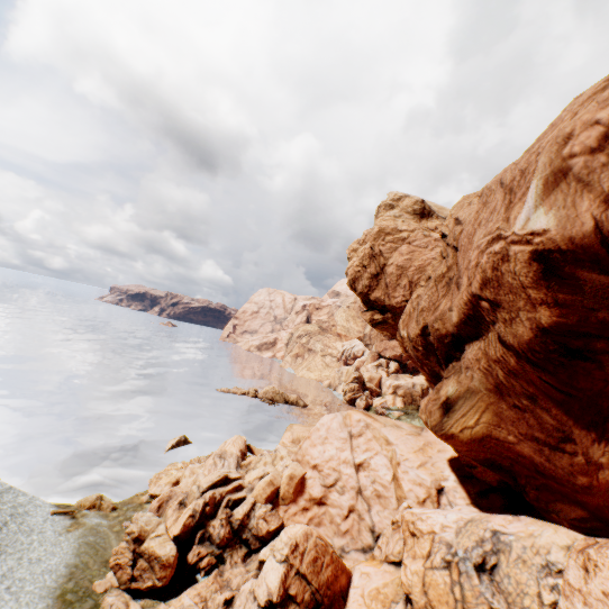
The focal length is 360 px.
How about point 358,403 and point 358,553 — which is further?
point 358,403

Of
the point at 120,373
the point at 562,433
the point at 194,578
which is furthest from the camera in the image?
the point at 120,373

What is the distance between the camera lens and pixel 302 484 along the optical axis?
72.8 feet

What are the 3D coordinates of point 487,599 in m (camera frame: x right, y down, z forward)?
(5.99, 9.75, 12.24)

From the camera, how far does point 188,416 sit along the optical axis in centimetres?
4787

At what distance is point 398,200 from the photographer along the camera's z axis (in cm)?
6390

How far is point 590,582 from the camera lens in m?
10.7

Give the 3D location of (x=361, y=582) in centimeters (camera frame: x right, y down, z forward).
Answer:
(259, 1294, 1691)

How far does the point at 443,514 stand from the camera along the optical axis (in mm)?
15682

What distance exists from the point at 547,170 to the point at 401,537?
1669 cm

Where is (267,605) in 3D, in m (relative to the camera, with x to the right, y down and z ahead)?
(-1.58, 12.68, 15.13)

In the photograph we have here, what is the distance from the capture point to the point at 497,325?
41.5 feet

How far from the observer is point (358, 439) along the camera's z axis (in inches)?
865

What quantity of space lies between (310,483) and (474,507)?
9216mm

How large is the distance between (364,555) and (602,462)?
44.3 ft

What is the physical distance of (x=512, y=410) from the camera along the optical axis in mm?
12947

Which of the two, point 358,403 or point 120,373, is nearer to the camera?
point 120,373

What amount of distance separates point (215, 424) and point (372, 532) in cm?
3184

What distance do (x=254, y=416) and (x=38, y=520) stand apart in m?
35.3

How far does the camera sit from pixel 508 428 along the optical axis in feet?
43.0

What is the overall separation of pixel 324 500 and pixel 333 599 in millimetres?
5440

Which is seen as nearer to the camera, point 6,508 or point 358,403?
point 6,508

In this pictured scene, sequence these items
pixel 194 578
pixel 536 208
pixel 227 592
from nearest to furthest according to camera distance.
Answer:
pixel 536 208
pixel 227 592
pixel 194 578
